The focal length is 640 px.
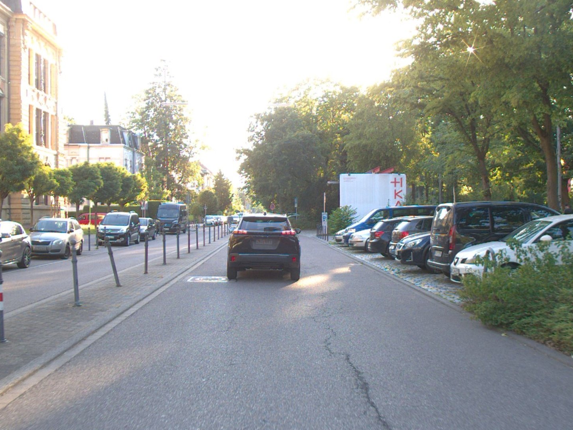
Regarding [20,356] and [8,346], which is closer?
[20,356]

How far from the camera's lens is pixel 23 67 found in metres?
51.5

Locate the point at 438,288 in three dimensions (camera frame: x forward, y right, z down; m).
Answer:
(13.57, 3.23, 1.49)

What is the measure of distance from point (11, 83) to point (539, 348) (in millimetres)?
51550

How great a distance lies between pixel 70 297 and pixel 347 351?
6.66 m

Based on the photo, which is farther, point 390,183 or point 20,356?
point 390,183

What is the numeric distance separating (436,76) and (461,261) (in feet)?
47.9

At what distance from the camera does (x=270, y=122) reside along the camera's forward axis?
71856 millimetres

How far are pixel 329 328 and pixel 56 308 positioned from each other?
458 centimetres

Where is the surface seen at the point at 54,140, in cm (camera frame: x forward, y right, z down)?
(5987, -2166, -659)

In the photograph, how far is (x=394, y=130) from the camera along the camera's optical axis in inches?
2052

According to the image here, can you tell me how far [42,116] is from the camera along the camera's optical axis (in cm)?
5657

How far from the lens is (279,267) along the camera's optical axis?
14.5 meters

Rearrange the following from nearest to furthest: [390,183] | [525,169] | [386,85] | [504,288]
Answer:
[504,288]
[386,85]
[390,183]
[525,169]

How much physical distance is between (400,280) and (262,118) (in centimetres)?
5577

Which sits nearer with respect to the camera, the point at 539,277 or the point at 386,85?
the point at 539,277

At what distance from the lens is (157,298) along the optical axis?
11793 mm

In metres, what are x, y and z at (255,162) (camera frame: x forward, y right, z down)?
(69.04, -3.37, -5.43)

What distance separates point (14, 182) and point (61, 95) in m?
27.3

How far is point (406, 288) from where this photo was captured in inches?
546

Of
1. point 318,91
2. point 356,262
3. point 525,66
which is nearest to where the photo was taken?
point 525,66

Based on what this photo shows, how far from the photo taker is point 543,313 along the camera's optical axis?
836 cm

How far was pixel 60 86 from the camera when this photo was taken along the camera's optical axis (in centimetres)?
6083
